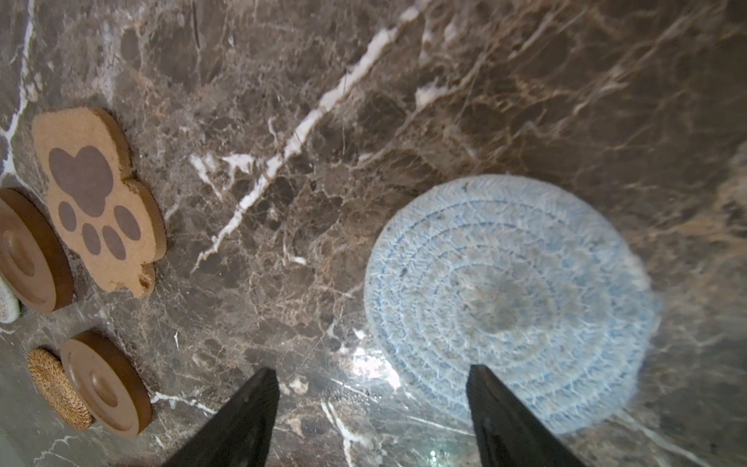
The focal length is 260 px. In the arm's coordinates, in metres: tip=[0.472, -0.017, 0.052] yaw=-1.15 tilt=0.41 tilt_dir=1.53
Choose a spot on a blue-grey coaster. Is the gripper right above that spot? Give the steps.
Blue-grey coaster: at (505, 299)
Spot straight below the gripper: (394, 327)
Gap right in the picture ~ 0.044 m
Gap up in the picture ~ 0.023 m
Picture right, in the arm's axes = (cos(yaw), sin(yaw)) = (cos(-1.15), sin(-1.15)) = (0.408, -0.913)
Picture up, in the arm's axes = (-sin(yaw), cos(yaw)) = (0.913, 0.408)
Move = gap right * picture right + gap up * picture up = 0.044 * (0.408, -0.913) + 0.023 * (0.913, 0.408) = (0.039, -0.031) m
New position = tip + move = (0.472, -0.017) + (0.039, -0.031) = (0.511, -0.048) m
Distance to move = sqrt(0.039**2 + (-0.031)**2) = 0.050 m
Lined up (within 0.02 m)? 0.050 >= 0.02, so no
